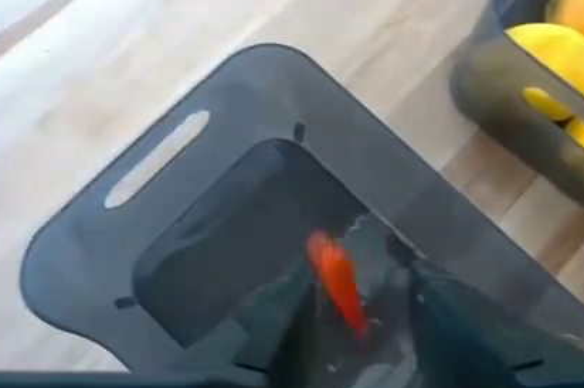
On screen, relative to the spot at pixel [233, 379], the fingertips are higher.
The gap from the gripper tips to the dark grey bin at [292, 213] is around 6 inches.
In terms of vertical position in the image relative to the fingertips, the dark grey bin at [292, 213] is further up.
